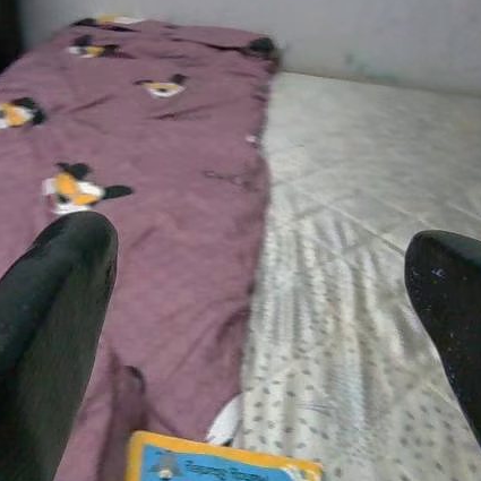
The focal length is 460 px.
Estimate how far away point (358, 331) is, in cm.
51.5
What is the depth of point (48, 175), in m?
0.680
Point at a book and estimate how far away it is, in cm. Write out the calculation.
Pixel: (220, 463)
Endpoints: (128, 457), (289, 457)
Apparent size = 289 − 128 = 161 px
Real size ≈ 12.9 cm
Distance = focal length × real size / apparent size = 460 × 12.9 / 161 = 36.9 cm
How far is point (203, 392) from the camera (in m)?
0.406
